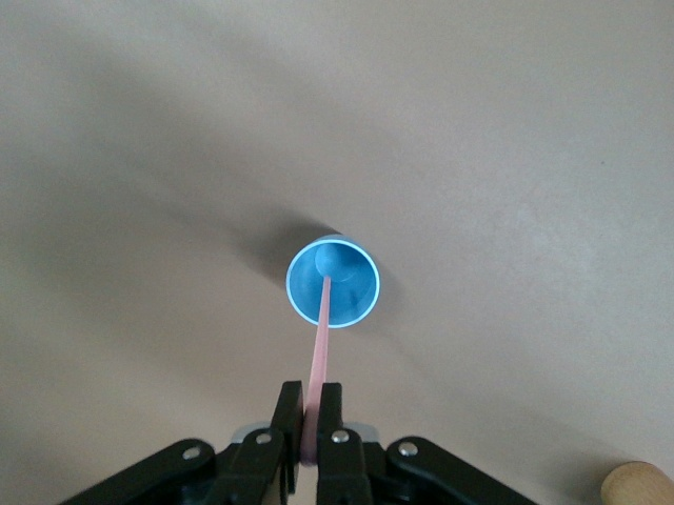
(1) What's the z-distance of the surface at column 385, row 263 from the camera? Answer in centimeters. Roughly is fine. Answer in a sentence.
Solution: The surface at column 385, row 263 appears at a camera distance of 44 cm.
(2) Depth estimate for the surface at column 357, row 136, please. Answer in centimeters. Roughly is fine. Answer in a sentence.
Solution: From where the picture was taken, the surface at column 357, row 136 is about 42 cm away.
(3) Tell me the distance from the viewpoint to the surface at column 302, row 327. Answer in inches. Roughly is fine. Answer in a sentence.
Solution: Seen from the camera, the surface at column 302, row 327 lies at a depth of 18 in.
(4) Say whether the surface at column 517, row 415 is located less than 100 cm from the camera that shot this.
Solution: yes
